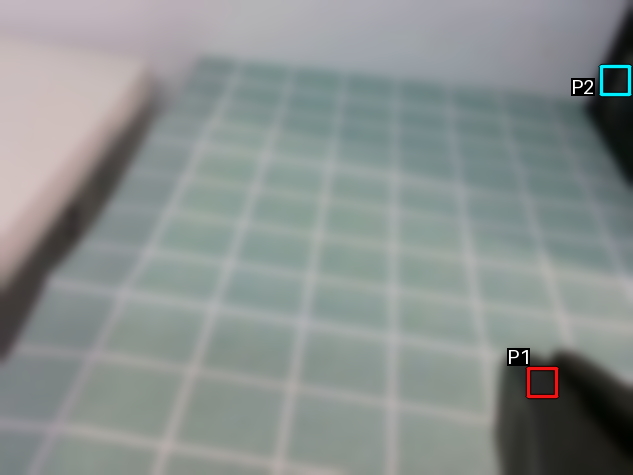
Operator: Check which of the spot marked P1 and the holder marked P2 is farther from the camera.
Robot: the holder marked P2
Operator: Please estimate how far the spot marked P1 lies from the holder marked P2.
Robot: around 489 mm
